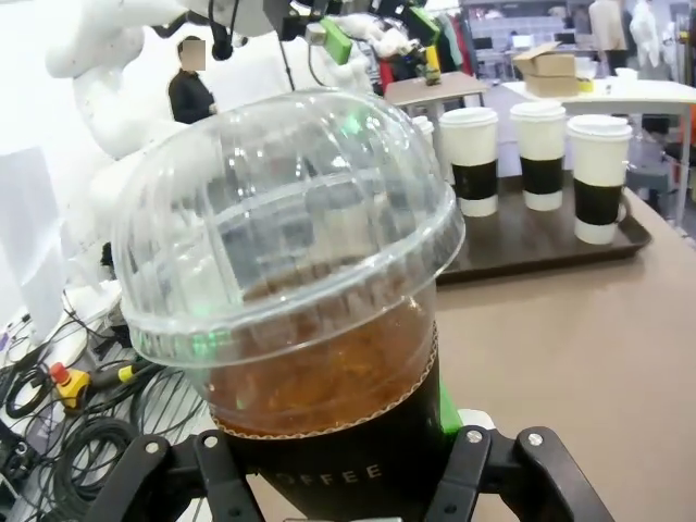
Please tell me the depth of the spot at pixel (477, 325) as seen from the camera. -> around 42.1cm
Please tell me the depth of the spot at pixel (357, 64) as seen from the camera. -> around 250.4cm
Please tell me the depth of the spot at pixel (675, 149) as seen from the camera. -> around 180.9cm
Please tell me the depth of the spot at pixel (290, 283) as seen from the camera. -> around 7.3cm
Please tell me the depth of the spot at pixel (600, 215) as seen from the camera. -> around 44.3cm
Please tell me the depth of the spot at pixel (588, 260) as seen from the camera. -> around 44.5cm
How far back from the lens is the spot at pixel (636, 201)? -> around 54.7cm
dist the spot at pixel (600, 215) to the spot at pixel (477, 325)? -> around 23.2cm
